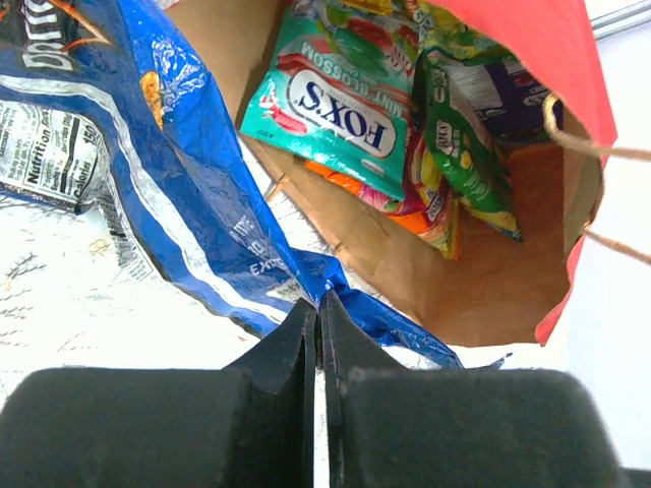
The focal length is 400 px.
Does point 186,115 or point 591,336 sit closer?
point 186,115

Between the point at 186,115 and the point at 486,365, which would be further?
the point at 486,365

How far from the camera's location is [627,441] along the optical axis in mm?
617

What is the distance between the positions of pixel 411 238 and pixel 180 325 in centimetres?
22.0

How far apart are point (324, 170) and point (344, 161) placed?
0.016m

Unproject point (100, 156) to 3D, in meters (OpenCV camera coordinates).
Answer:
(-0.124, -0.051, 0.213)

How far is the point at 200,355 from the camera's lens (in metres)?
0.263

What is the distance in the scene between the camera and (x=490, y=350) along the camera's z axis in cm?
48.6

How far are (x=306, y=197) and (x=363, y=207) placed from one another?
0.057 meters

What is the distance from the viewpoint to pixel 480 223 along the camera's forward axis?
403 mm

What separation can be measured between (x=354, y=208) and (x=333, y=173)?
0.045 m

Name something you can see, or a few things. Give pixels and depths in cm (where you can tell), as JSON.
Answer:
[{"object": "teal pouch", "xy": [336, 113], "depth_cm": 28.4}, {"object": "blue pack", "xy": [194, 173]}, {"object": "paper bag", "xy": [509, 276], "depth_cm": 34.7}]

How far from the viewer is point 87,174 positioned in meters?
0.215

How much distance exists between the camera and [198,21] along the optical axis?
0.845ft

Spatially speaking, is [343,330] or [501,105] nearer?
[343,330]

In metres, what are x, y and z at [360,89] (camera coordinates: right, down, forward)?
(0.024, -0.120, 0.296)

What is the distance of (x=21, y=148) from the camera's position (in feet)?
0.657

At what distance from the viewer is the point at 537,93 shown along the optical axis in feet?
1.216
